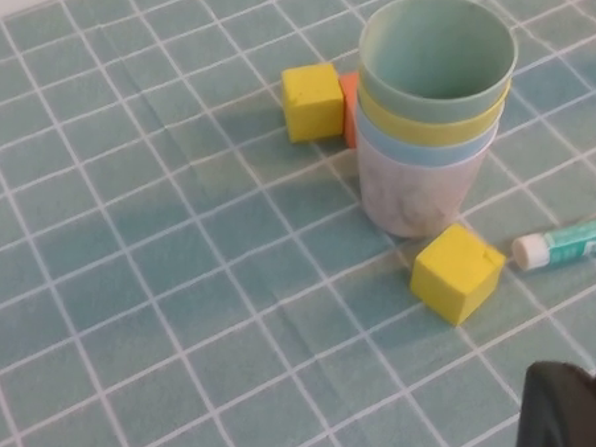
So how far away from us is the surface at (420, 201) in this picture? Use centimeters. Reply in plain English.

The range from the camera to the surface at (420, 201) is 43.7 centimeters.

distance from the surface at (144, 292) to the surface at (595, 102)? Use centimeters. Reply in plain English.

The straight-line distance between the surface at (144, 292) and the surface at (595, 102) is 32.6 centimeters.

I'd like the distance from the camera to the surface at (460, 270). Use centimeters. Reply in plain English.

The camera sees the surface at (460, 270) at a depth of 42.9 centimeters.

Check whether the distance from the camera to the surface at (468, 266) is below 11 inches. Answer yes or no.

no

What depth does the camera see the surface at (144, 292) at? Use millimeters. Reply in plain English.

The camera sees the surface at (144, 292) at a depth of 463 millimeters.

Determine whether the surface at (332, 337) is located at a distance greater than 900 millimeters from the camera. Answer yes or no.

no

